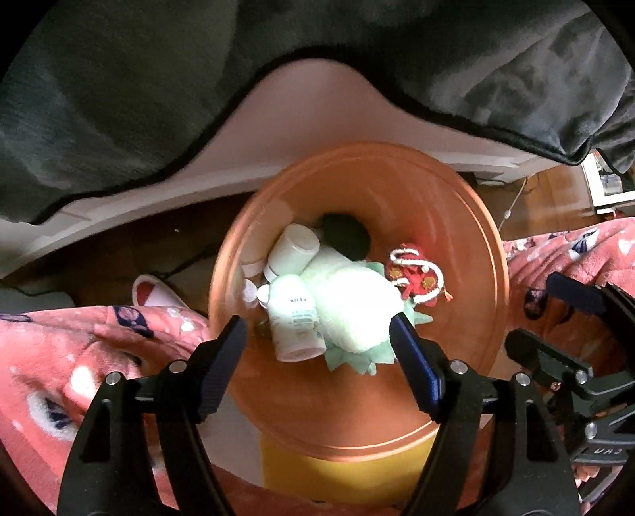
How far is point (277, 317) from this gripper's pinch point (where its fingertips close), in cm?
9.1

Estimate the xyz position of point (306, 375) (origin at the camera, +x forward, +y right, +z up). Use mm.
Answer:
(226, -13, -118)

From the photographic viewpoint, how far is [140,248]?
36.3cm

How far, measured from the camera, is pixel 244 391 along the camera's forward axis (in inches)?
5.38

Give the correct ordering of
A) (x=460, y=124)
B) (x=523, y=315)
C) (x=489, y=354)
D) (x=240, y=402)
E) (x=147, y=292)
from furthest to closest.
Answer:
1. (x=147, y=292)
2. (x=523, y=315)
3. (x=489, y=354)
4. (x=240, y=402)
5. (x=460, y=124)

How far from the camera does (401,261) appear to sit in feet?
0.826

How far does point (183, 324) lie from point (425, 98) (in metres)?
0.303

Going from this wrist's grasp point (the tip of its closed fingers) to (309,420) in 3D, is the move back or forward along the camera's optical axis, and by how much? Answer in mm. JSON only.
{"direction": "forward", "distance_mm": 39}

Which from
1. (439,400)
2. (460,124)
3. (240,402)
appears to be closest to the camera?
(439,400)

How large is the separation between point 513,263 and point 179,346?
1.316 ft

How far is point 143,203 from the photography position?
0.756 feet

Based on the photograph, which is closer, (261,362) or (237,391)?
(237,391)

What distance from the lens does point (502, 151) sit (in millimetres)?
295

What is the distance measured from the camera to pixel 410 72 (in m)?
0.078

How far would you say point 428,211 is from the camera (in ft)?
0.700

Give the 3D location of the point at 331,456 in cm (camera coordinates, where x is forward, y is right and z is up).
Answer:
(13.8, 0.9, -14.8)

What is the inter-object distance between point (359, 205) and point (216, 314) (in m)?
0.200

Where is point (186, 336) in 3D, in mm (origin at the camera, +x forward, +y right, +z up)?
(240, -152, -90)

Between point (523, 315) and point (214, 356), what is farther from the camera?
point (523, 315)

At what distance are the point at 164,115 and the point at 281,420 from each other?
0.190 metres

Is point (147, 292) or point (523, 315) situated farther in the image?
point (147, 292)

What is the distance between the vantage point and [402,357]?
0.097m

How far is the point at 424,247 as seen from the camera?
258mm

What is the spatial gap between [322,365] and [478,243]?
0.198 metres

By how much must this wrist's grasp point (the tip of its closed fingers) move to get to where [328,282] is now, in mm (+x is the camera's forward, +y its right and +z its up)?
(135, 9, 8)

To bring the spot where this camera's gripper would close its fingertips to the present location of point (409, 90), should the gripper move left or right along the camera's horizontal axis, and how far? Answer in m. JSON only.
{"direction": "right", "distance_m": 0.041}

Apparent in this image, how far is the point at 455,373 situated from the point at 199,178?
0.895 feet
